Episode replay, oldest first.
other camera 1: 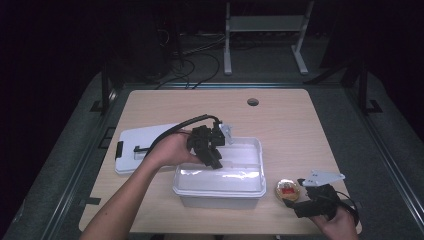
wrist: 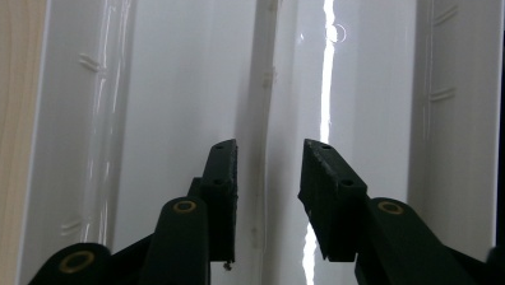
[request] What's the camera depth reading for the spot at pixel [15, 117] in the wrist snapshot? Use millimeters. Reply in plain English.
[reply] The spot at pixel [15, 117] in the wrist snapshot has a depth from the camera of 229 millimeters.
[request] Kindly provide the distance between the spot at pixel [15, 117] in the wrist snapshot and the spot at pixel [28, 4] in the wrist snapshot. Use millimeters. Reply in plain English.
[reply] Going straight from the spot at pixel [15, 117] in the wrist snapshot to the spot at pixel [28, 4] in the wrist snapshot covers 100 millimeters.
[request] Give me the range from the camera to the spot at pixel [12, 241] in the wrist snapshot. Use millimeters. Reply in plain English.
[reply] The image puts the spot at pixel [12, 241] in the wrist snapshot at a depth of 224 millimeters.
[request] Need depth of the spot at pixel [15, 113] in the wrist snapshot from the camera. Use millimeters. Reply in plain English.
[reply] The spot at pixel [15, 113] in the wrist snapshot lies at roughly 229 millimeters from the camera.
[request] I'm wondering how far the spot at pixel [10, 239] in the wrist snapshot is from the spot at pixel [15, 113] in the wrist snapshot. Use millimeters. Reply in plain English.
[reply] Straight-line distance, the spot at pixel [15, 113] in the wrist snapshot to the spot at pixel [10, 239] in the wrist snapshot: 107 millimeters.
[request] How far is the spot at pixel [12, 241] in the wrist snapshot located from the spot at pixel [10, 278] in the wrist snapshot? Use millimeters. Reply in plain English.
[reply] The distance of the spot at pixel [12, 241] in the wrist snapshot from the spot at pixel [10, 278] in the wrist snapshot is about 30 millimeters.
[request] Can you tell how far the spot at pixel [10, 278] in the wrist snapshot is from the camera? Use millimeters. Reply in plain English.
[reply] The image puts the spot at pixel [10, 278] in the wrist snapshot at a depth of 222 millimeters.
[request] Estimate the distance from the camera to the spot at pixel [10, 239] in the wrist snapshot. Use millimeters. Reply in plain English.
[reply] The spot at pixel [10, 239] in the wrist snapshot appears at a camera distance of 224 millimeters.
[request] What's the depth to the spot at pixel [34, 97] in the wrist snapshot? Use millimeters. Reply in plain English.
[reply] The z-distance from the camera to the spot at pixel [34, 97] in the wrist snapshot is 231 millimeters.
